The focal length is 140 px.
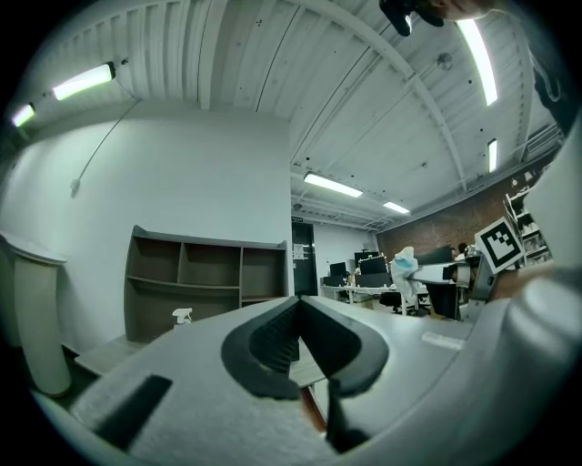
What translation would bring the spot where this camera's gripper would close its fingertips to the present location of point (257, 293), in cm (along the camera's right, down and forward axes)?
(-21.8, 31.5, 65.1)

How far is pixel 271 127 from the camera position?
4.196 feet

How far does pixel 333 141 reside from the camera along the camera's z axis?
68.98 inches

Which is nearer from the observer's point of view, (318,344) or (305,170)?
(318,344)

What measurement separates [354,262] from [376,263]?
2.167 metres

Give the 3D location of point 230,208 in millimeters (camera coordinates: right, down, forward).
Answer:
(-412, -149, 850)

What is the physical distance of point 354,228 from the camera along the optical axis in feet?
15.619

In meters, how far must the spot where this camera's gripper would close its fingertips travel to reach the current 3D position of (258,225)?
0.828

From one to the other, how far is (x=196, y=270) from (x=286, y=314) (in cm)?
79.4

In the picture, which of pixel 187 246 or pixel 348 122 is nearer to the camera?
pixel 187 246

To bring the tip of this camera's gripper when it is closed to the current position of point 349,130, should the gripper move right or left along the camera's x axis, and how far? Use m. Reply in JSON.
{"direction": "right", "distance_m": 0.764}

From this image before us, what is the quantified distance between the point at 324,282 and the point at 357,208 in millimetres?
2252

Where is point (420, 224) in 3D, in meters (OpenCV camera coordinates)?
(4.187, -0.237, 3.568)

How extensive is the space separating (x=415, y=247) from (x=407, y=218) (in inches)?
39.91

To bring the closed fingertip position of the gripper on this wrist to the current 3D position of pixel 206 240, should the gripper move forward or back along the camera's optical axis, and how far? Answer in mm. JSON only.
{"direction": "forward", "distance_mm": 610}

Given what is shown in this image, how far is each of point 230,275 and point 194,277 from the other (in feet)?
0.676

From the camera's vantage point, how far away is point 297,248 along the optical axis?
12.864ft

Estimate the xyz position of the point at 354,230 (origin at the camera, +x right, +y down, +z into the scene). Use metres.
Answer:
(2.204, -0.030, 4.734)

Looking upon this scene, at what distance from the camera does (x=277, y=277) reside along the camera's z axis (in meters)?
0.839

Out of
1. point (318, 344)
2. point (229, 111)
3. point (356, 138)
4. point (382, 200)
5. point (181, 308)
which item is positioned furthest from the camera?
point (382, 200)

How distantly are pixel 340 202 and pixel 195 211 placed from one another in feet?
10.604

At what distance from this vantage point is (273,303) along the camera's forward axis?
0.098m

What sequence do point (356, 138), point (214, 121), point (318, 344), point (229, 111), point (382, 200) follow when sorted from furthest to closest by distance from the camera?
1. point (382, 200)
2. point (356, 138)
3. point (229, 111)
4. point (214, 121)
5. point (318, 344)

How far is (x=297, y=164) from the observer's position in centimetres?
218.1

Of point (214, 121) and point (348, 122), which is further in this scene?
point (348, 122)

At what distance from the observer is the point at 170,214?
0.674 meters

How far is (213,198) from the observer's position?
81.8cm
